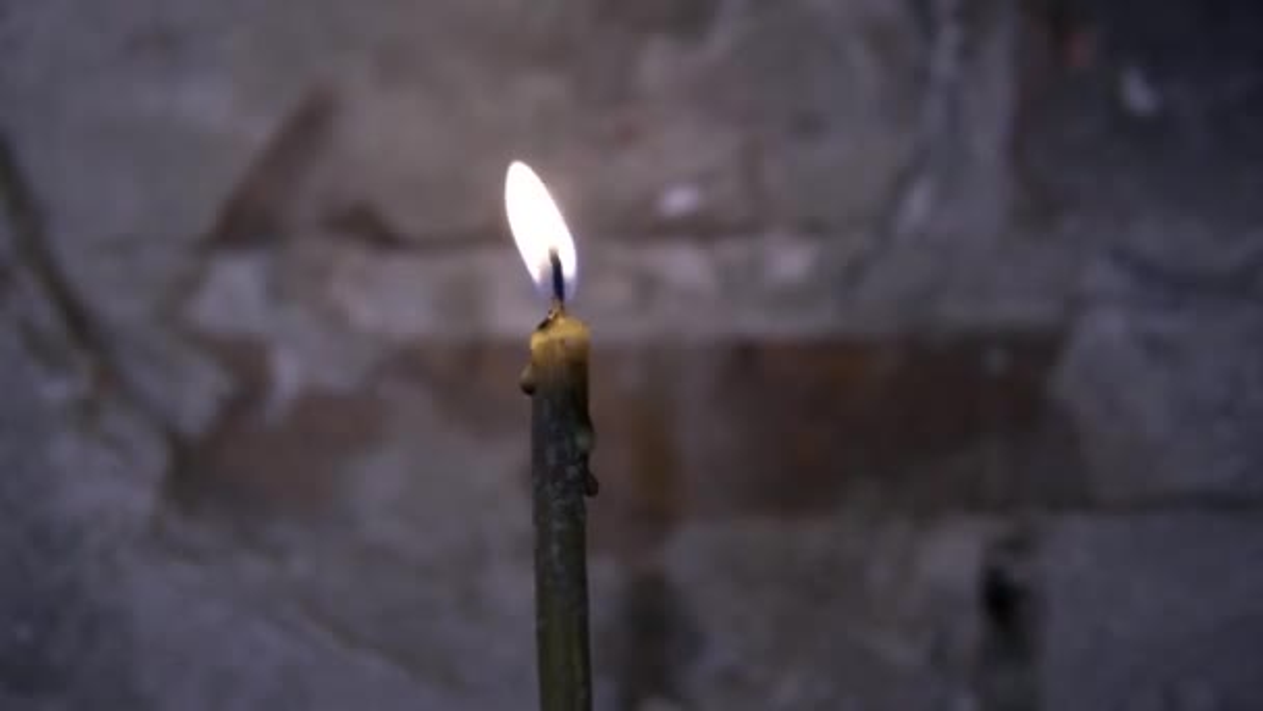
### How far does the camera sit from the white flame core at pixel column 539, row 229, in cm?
29 cm.

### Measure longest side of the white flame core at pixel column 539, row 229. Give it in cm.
2 cm.

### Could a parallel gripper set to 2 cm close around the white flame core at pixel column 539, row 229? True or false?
True.

